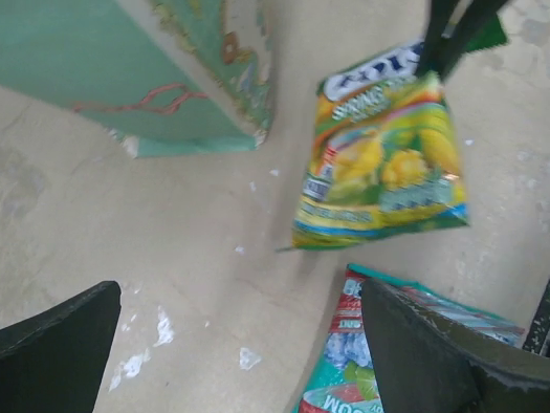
[request] How much distance separates the camera from point column 123, row 238? Tell me briefly.
[reply] Roughly 13.3 inches from the viewpoint.
[request] How much distance separates the camera from point column 355, row 58? Tell me briefly.
[reply] Roughly 14.6 inches from the viewpoint.
[request] How much distance separates the camera from point column 291, row 367? Tell me briefly.
[reply] Roughly 12.2 inches from the viewpoint.
[request] How much distance separates the camera from point column 228, row 111? Tell me briefly.
[reply] Roughly 11.1 inches from the viewpoint.
[request] How much distance separates the camera from point column 247, row 151? Tell me briefly.
[reply] Roughly 13.9 inches from the viewpoint.
[request] How much distance separates the camera from point column 57, row 326? Tell me briefly.
[reply] Roughly 3.9 inches from the viewpoint.
[request] Straight-line distance, point column 291, row 367 to point column 323, row 196? Tell me briefly.
[reply] Just about 5.4 inches.
